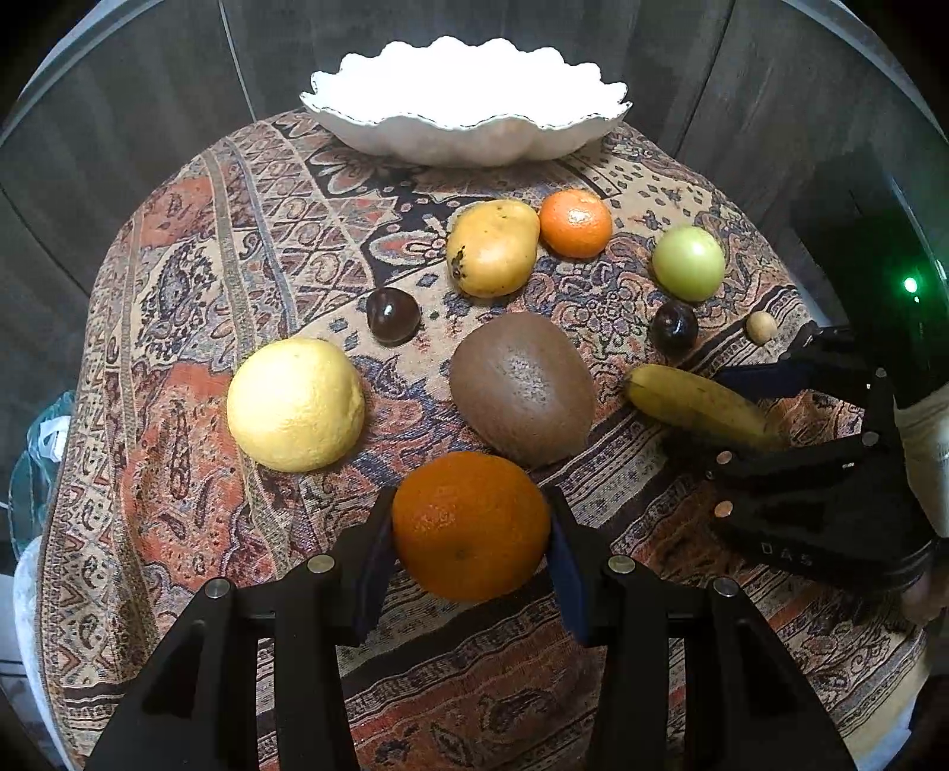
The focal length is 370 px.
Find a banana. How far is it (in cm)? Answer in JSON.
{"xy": [677, 397], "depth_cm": 14.3}
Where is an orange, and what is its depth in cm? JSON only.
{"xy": [469, 518], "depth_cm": 9.0}
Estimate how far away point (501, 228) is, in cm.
17.0
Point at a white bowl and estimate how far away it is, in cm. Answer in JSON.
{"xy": [446, 102], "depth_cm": 28.5}
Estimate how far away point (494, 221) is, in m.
0.172
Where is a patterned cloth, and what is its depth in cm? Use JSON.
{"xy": [271, 236], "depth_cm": 21.2}
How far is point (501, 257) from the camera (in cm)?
16.6
